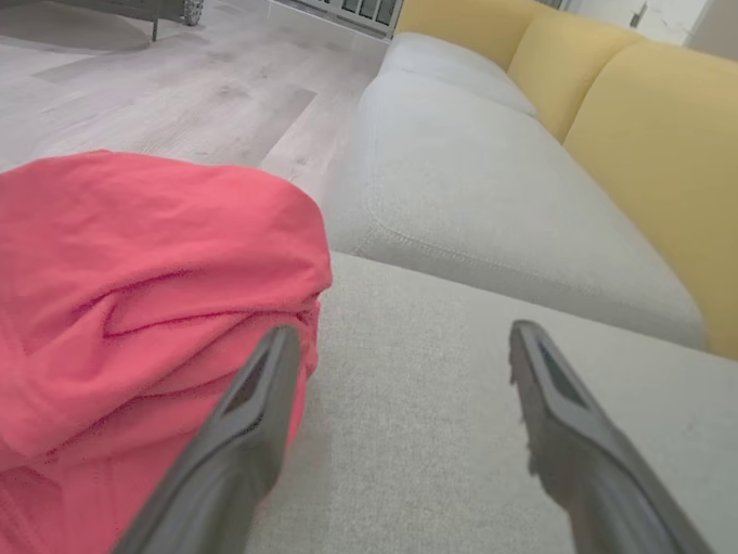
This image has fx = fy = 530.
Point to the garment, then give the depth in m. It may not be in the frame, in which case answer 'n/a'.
131,271, 0.2m

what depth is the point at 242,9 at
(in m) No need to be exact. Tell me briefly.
Maybe 3.7m.

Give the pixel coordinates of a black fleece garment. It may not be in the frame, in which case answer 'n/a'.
n/a

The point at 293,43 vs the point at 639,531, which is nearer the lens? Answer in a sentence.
Pretty sure it's the point at 639,531.

